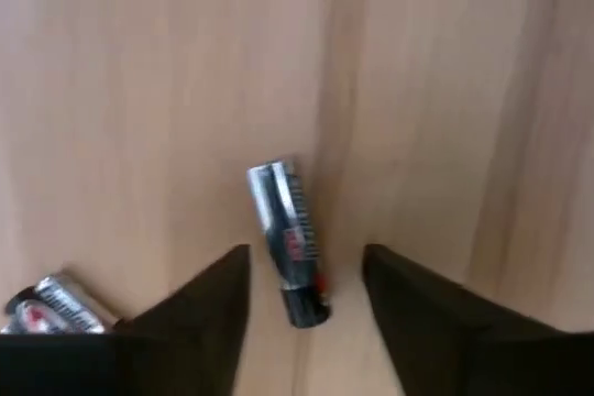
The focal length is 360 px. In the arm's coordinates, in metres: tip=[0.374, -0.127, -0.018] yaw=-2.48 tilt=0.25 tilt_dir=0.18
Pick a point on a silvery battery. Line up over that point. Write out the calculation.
Silvery battery: at (287, 233)
Spot straight below the gripper: (309, 263)
Gap right in the image ≈ -0.003 m
Gap up in the image ≈ 0.015 m
Image right, in the arm's axes = (cos(yaw), sin(yaw)) = (cos(-2.48), sin(-2.48)) = (-0.789, -0.614)
Image up, in the arm's axes = (-sin(yaw), cos(yaw)) = (0.614, -0.789)
Move = gap right * image right + gap up * image up = -0.003 * (-0.789, -0.614) + 0.015 * (0.614, -0.789) = (0.012, -0.010) m
Target = tip + move = (0.374, -0.127) + (0.012, -0.010) = (0.386, -0.137) m
Length of the move = sqrt(0.012^2 + (-0.010)^2) = 0.016 m
Lined up to begin with (within 0.02 m)? 0.016 < 0.02, so yes
